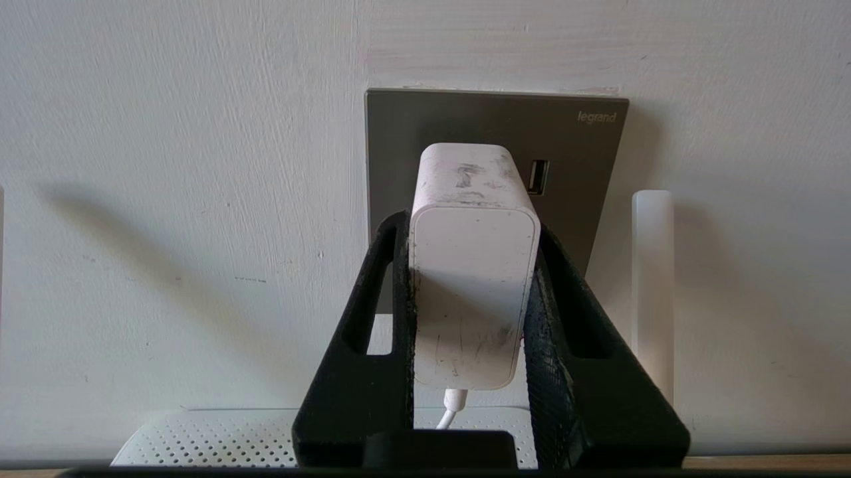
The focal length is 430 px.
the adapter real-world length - 0.070 m
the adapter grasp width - 0.029 m
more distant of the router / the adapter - the router
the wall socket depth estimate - 0.148 m
